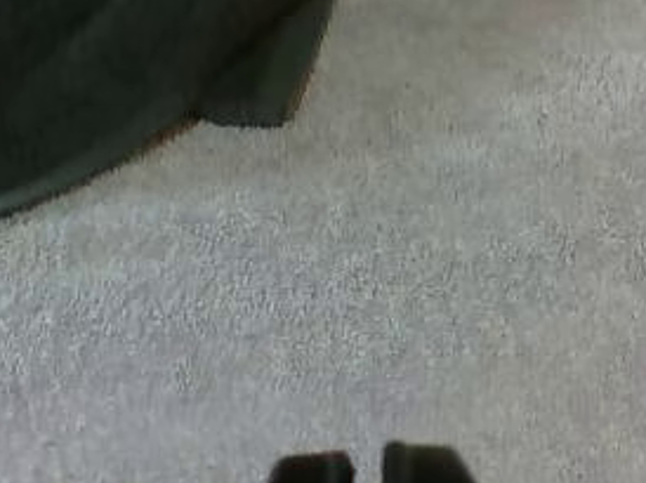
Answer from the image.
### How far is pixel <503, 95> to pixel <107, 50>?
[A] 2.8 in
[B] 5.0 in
B

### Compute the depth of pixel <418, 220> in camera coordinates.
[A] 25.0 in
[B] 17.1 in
B

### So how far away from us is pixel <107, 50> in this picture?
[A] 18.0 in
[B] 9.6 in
A

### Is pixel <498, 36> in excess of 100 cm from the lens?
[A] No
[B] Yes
A

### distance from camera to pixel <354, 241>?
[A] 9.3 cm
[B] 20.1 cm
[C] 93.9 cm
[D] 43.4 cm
D

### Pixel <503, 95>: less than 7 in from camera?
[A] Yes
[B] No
B

